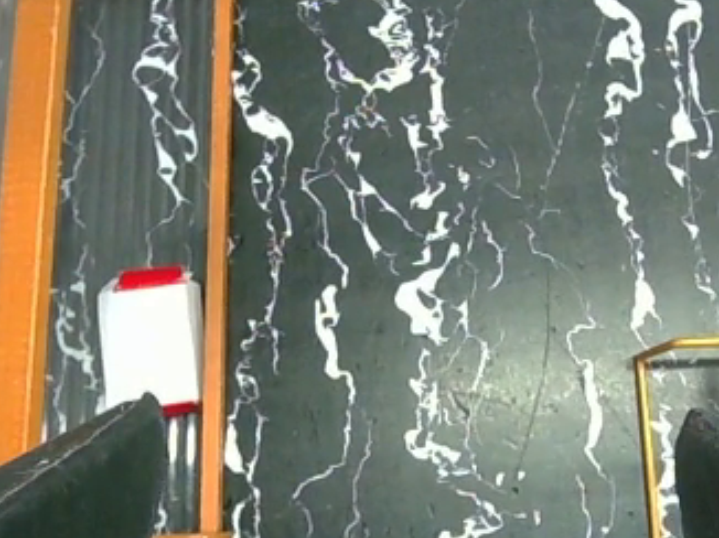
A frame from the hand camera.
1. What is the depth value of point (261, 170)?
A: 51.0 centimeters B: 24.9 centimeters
A
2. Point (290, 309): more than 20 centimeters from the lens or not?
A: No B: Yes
B
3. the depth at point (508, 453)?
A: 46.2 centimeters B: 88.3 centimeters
A
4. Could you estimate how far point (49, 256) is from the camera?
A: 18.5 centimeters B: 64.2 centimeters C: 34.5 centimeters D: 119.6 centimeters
C
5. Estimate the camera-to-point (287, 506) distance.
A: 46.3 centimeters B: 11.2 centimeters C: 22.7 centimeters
A
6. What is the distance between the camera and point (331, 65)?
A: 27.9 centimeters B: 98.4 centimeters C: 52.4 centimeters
C
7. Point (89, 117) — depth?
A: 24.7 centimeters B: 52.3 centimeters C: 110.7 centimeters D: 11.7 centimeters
B
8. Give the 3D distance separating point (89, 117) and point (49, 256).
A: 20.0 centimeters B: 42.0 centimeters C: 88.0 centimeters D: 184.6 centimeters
A
